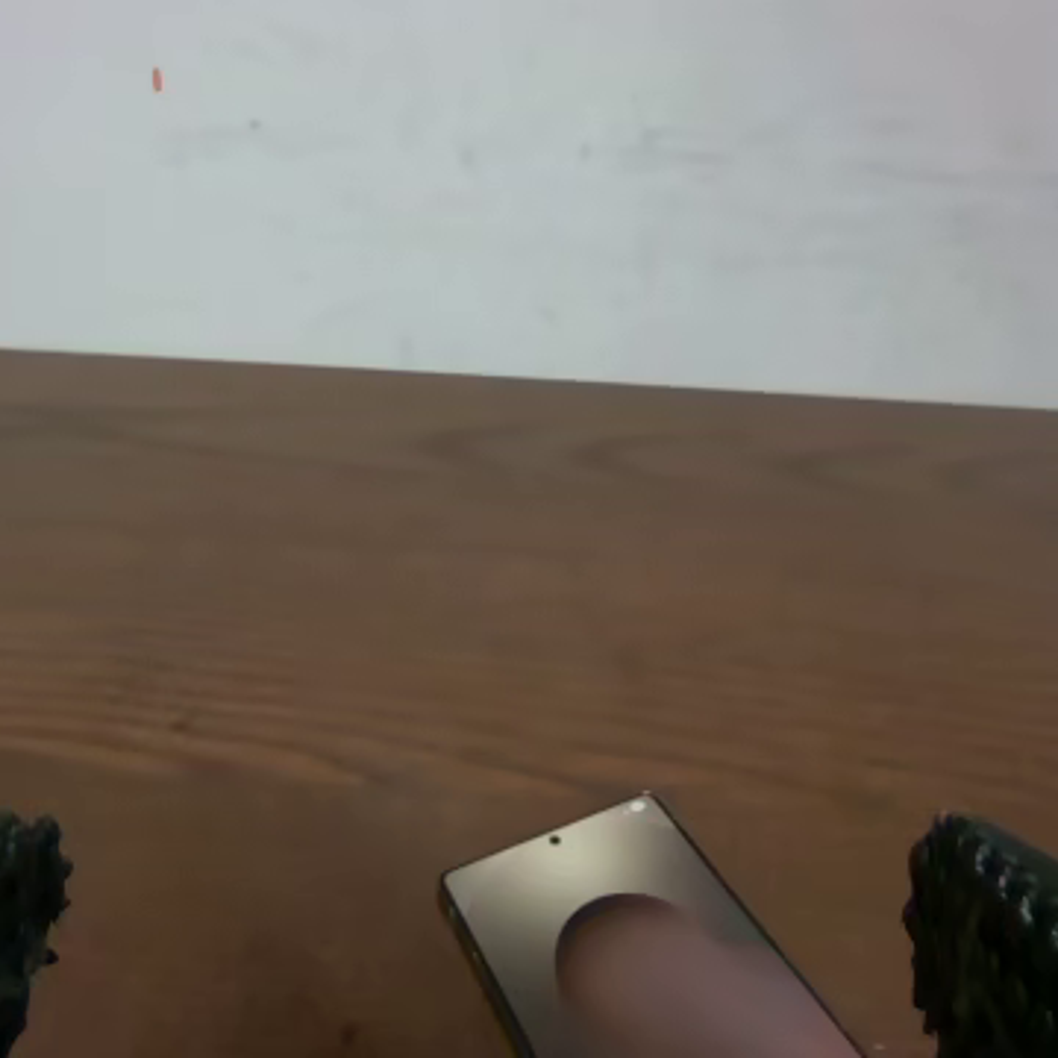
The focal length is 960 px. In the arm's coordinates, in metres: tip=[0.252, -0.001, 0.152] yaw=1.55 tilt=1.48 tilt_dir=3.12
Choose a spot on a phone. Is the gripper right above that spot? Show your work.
Phone: pixel (630, 965)
Spot straight below the gripper: below the image
Offset right in the image ≈ 0.047 m
Offset up in the image ≈ 0.094 m
Image right, in the arm's axes = (cos(yaw), sin(yaw)) = (cos(1.55), sin(1.55)) = (0.021, 1.000)
Image up, in the arm's axes = (-sin(yaw), cos(yaw)) = (-1.000, 0.021)
Move = offset right * image right + offset up * image up = 0.047 * (0.021, 1.000) + 0.094 * (-1.000, 0.021) = (-0.093, 0.049) m
Goal = tip + move = (0.252, -0.001) + (-0.093, 0.049) = (0.159, 0.048) m
Length of the move = sqrt((-0.093)^2 + 0.049^2) = 0.105 m
Lined up (within 0.02 m)? 0.105 >= 0.02, so no
